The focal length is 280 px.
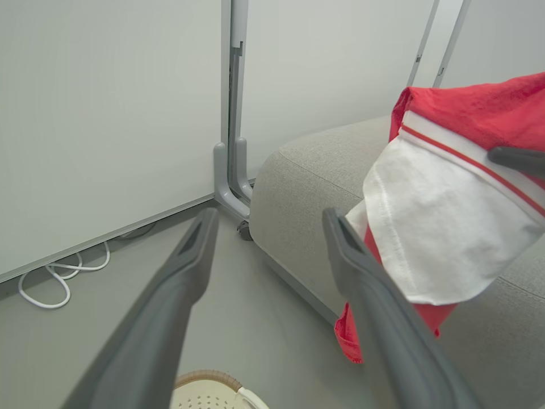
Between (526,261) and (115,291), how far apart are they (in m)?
0.757

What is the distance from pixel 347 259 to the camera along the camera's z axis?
74mm

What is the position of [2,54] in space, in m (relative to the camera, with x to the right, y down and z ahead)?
(-0.425, -0.235, 0.414)

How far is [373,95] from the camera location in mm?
1251

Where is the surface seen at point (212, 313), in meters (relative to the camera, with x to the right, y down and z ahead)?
(-0.132, 0.242, 0.623)

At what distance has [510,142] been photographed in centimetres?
17.0

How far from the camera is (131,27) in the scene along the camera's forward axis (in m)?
0.519

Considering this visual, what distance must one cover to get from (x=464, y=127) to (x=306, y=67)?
31.58 inches

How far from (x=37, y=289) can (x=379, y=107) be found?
4.782 ft

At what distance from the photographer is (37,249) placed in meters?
0.589

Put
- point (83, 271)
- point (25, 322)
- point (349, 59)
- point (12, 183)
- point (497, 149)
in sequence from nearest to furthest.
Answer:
1. point (497, 149)
2. point (12, 183)
3. point (25, 322)
4. point (83, 271)
5. point (349, 59)

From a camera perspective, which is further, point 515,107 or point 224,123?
point 224,123

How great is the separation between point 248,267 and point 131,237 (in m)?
0.351

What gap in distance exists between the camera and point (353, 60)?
1028 millimetres

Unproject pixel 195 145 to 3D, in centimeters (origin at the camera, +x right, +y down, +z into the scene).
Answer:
(-20.7, -15.8, 74.6)

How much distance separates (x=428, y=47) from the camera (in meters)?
1.295

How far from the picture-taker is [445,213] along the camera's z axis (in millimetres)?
183

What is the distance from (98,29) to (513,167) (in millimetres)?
636

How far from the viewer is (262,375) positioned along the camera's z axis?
52.4cm

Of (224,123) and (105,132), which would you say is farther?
(224,123)

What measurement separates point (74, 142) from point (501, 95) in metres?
0.663

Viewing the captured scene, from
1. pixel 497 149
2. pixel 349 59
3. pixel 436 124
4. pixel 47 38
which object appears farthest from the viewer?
pixel 349 59

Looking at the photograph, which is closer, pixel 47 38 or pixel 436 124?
pixel 436 124
